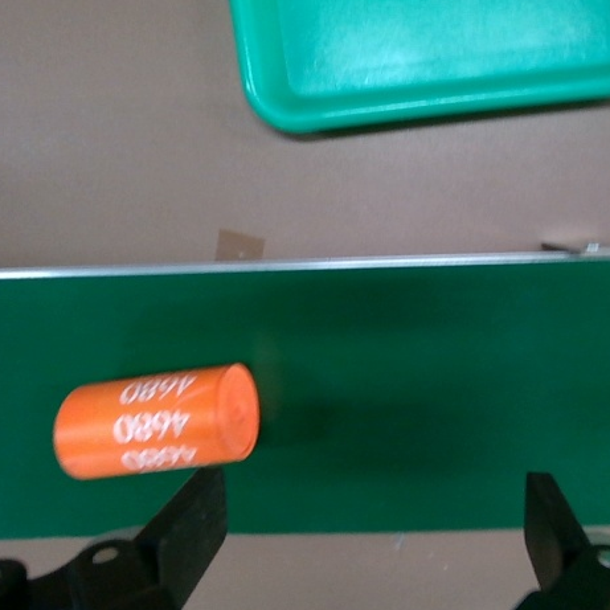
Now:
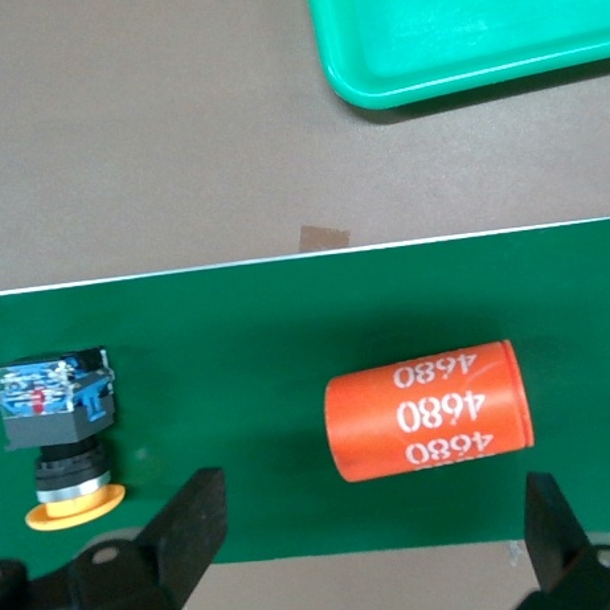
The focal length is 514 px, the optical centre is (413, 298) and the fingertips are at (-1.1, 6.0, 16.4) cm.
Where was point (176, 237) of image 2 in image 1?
[98, 230]
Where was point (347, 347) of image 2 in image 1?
[247, 352]
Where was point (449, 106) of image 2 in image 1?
[364, 132]
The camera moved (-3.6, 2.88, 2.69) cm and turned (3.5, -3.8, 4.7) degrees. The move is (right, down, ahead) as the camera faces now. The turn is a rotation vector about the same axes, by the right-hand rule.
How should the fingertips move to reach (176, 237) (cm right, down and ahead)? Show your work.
In image 1: (98, 230)
Lens distortion: small
Corrected for the turn = (98, 230) rotated by (-3.5, 3.8, -4.7) degrees = (141, 287)
Parallax in y = 287 − 237 = 50 px
Pixels from centre = 287 − 298 = -11 px
Depth = (focal length × move down − pixels from centre × move ahead) / parallax = (514 × 2.88 − (-11) × 2.69) / 50 = (1480.32 − (-29.59)) / 50 = 1509.91 / 50 = 30.2 cm
Right of the camera = (x − centre x) × depth / focal length = (176 − 413) × 30.2 / 514 = -13.9 cm
Down from the camera = (y − centre y) × depth / focal length = (237 − 298) × 30.2 / 514 = -3.6 cm
Offset = (right, down, depth) − fingertips = (-13.9, -3.6, 30.2) − (-1.1, 6.0, 16.4) = (-12.8, -9.6, 13.8) cm
Is that point where the fingertips would close? no
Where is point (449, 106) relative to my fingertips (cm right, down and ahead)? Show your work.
In image 1: (364, 132)
Lens distortion: small
Corrected for the turn = (364, 132) rotated by (-3.5, 3.8, -4.7) degrees = (387, 170)
Parallax in y = 170 − 106 = 64 px
Pixels from centre = 170 − 298 = -128 px
Depth = (focal length × move down − pixels from centre × move ahead) / parallax = (514 × 2.88 − (-128) × 2.69) / 64 = (1480.32 − (-344.32)) / 64 = 1824.64 / 64 = 28.5 cm
Right of the camera = (x − centre x) × depth / focal length = (449 − 413) × 28.5 / 514 = 2.0 cm
Down from the camera = (y − centre y) × depth / focal length = (106 − 298) × 28.5 / 514 = -10.6 cm
Offset = (right, down, depth) − fingertips = (2.0, -10.6, 28.5) − (-1.1, 6.0, 16.4) = (3.1, -16.6, 12.1) cm
Is that point where the fingertips would close? no
